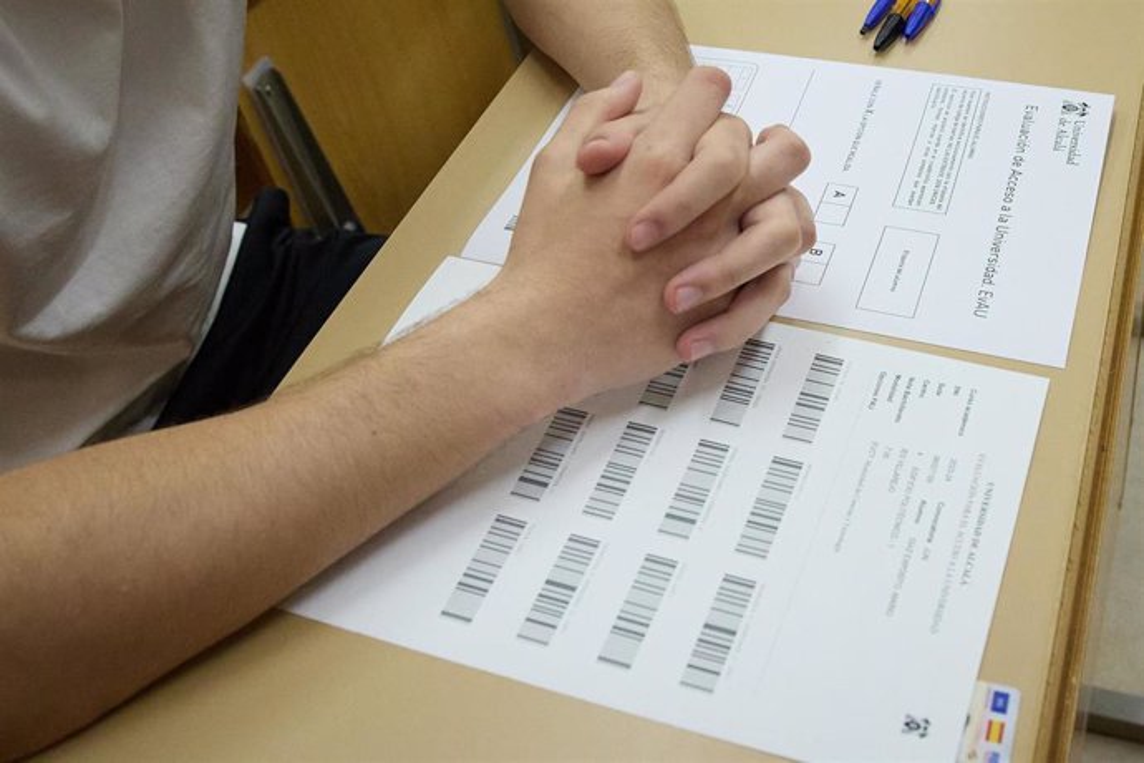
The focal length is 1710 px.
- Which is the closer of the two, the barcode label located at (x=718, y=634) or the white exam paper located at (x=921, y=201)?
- the barcode label
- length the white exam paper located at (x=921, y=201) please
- 10.9 inches
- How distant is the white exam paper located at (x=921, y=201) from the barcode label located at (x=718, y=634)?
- 10.8 inches
